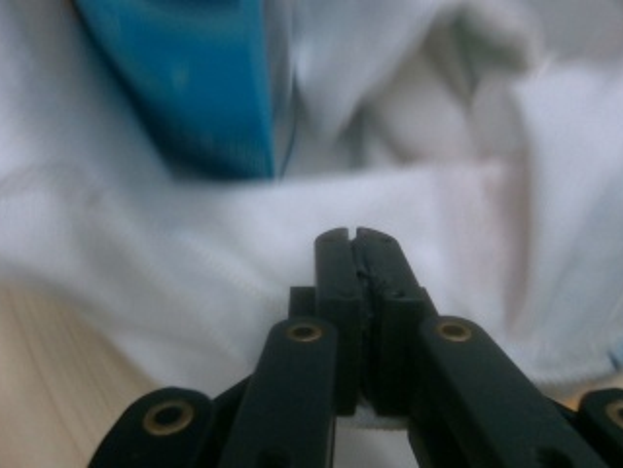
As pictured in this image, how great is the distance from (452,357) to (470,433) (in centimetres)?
1.3

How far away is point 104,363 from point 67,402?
0.75 inches

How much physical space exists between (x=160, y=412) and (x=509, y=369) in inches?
1.94

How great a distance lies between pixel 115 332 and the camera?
0.125m

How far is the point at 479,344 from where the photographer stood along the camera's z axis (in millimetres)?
67

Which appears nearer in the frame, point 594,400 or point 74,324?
point 594,400

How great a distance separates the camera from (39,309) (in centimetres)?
13.1

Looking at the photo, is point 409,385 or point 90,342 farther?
point 90,342

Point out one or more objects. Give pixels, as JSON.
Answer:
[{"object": "bag", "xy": [193, 242]}, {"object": "blue packet", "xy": [193, 88]}]

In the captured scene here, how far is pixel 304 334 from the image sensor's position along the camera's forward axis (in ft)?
0.237

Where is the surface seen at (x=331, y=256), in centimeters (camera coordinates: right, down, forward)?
(0.4, 0.5, 9.3)

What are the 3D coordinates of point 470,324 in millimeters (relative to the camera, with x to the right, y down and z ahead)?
(27, 15, 72)

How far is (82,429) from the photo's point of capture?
128mm

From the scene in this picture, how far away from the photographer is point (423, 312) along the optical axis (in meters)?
0.077

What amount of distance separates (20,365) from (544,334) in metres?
0.165

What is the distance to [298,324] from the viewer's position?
0.073 meters

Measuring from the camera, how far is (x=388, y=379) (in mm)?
78

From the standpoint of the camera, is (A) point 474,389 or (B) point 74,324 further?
(B) point 74,324
